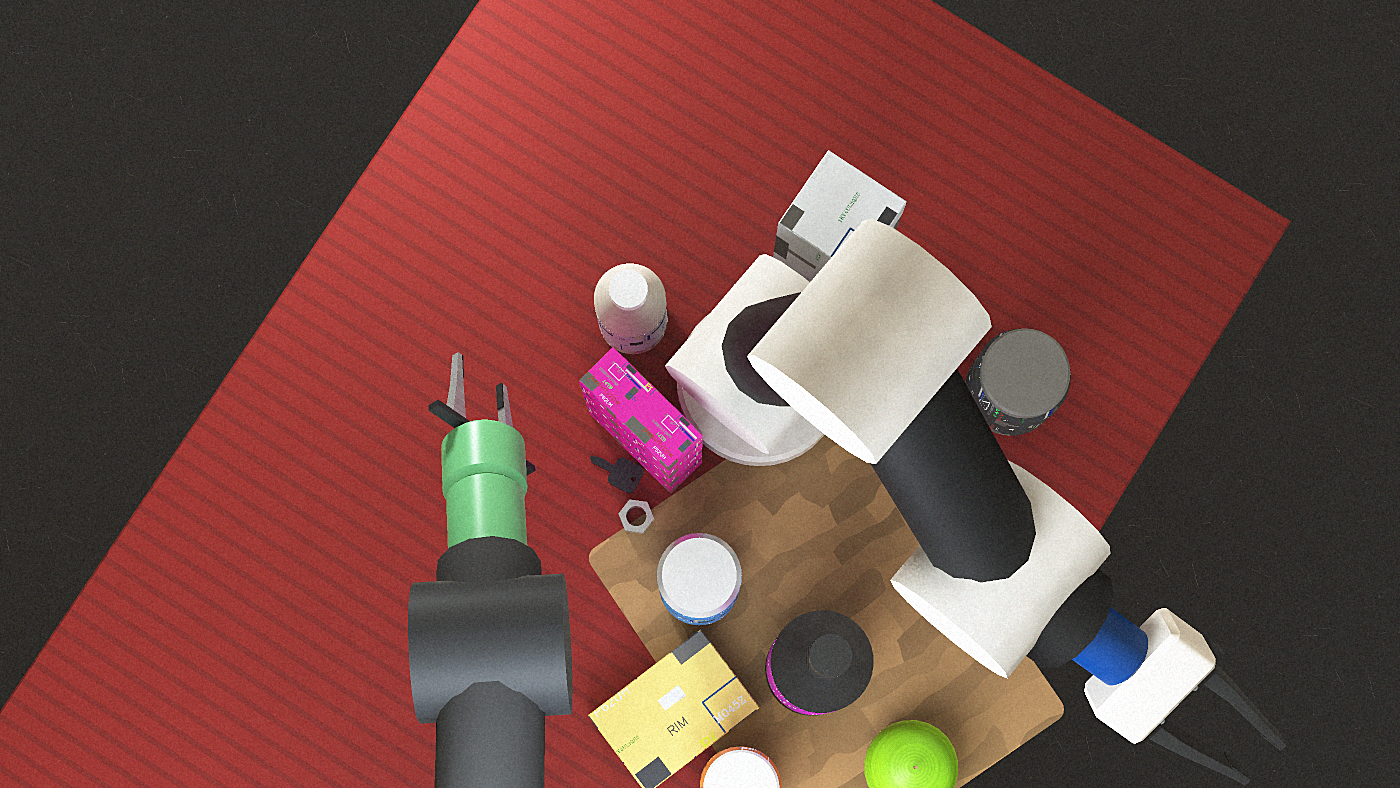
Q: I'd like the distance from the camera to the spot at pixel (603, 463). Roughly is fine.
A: 2.1 meters
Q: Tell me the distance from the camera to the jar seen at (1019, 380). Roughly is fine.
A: 2.0 meters
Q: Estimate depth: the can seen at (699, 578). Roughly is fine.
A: 1.9 meters
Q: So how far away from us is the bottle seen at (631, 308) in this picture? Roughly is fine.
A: 1.9 meters
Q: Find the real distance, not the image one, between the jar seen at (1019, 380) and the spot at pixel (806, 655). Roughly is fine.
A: 0.3 meters
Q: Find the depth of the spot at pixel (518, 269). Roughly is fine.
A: 2.1 meters
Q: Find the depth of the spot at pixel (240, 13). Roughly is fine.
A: 3.0 meters
